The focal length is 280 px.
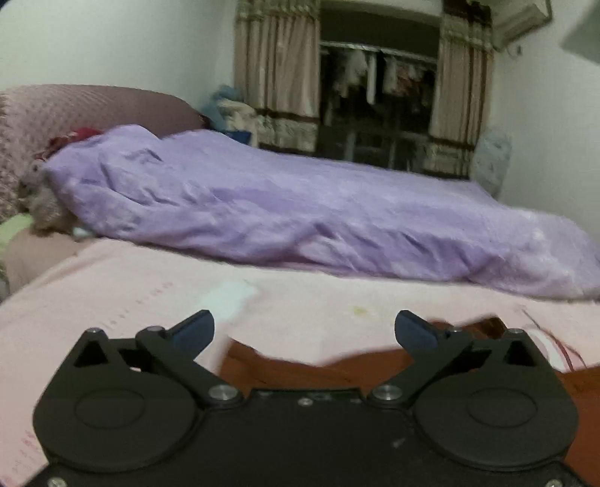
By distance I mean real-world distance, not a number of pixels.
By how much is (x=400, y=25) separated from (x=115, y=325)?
330.7cm

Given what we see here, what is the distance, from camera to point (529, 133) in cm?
155.1

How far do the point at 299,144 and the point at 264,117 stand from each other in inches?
14.77

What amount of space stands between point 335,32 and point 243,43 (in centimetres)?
99.6

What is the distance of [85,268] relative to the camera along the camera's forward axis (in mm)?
420

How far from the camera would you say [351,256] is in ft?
1.75

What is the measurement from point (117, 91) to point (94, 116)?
320 millimetres

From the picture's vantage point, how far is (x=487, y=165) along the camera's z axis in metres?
2.02

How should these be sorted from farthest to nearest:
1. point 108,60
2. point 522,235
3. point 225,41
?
1. point 225,41
2. point 108,60
3. point 522,235

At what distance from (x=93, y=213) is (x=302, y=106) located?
2.02 meters

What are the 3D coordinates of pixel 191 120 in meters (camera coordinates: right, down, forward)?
(-0.841, -0.900, 1.789)

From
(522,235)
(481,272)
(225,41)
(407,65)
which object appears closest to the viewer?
(481,272)

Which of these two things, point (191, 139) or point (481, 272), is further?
point (191, 139)

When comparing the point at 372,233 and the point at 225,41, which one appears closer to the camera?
the point at 372,233

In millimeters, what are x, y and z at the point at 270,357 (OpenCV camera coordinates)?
(-44, 137, 320)

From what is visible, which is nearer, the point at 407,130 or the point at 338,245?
the point at 338,245

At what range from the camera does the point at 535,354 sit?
0.06 m

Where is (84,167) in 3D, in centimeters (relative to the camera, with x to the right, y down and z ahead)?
(-63.2, -21.9, 59.1)

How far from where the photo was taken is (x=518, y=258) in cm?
48.9

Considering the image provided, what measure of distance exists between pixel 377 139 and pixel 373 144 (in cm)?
9.1

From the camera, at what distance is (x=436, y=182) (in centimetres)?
150.1

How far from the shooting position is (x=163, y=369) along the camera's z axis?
71mm

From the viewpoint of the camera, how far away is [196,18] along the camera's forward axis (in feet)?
5.59
